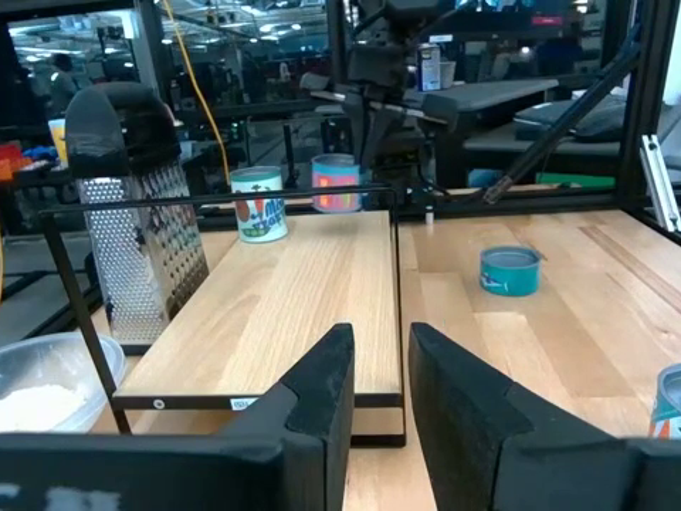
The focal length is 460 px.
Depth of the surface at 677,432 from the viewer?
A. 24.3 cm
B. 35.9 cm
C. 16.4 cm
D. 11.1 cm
A. 24.3 cm
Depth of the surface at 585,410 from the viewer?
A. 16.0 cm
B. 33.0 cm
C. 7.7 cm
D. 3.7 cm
B. 33.0 cm
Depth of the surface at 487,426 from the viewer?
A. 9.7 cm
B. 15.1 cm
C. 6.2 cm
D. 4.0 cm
C. 6.2 cm
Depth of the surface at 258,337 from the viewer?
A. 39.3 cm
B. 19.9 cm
A. 39.3 cm
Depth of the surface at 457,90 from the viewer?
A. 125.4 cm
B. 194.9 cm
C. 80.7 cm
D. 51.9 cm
A. 125.4 cm
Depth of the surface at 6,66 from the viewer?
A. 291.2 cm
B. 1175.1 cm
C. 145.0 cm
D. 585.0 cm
A. 291.2 cm
